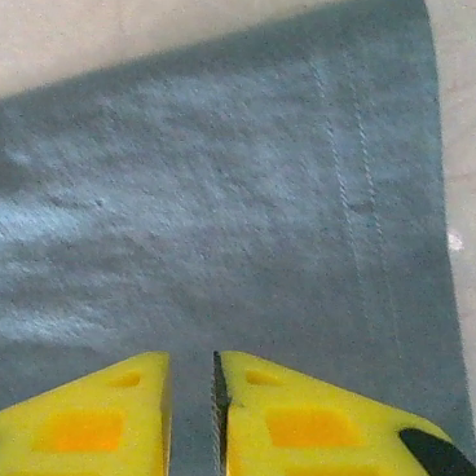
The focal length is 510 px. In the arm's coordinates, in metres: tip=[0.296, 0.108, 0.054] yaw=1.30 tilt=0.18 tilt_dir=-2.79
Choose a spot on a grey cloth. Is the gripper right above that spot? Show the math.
Grey cloth: pixel (234, 192)
Where the gripper would land: (208, 270)
Gap right in the image ~ 0.006 m
Gap up in the image ~ 0.022 m
Image right, in the arm's axes = (cos(yaw), sin(yaw)) = (cos(1.30), sin(1.30)) = (0.267, 0.964)
Image up, in the arm's axes = (-sin(yaw), cos(yaw)) = (-0.964, 0.267)
Move = gap right * image right + gap up * image up = 0.006 * (0.267, 0.964) + 0.022 * (-0.964, 0.267) = (-0.020, 0.012) m
New position = tip + move = (0.296, 0.108) + (-0.020, 0.012) = (0.276, 0.120) m
Length of the move = sqrt((-0.020)**2 + 0.012**2) = 0.023 m
Lined up (within 0.02 m)? 0.023 >= 0.02, so no
